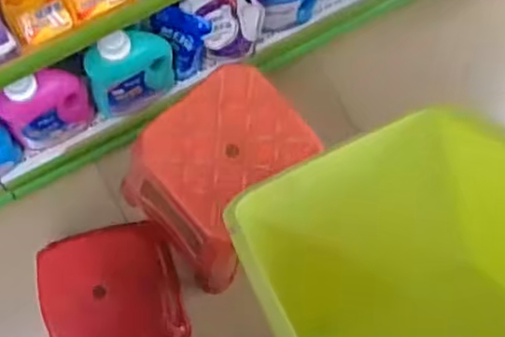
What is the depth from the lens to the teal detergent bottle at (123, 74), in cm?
135.4
